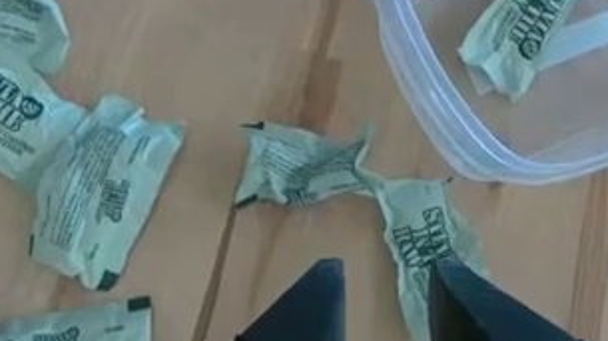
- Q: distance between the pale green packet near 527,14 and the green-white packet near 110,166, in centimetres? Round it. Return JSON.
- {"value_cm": 15}
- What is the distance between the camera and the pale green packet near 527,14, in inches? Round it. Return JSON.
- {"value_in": 9}
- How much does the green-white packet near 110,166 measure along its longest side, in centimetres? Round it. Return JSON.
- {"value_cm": 5}
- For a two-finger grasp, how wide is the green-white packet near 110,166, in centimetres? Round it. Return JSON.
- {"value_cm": 3}
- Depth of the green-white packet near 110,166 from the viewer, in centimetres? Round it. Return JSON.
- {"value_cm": 19}
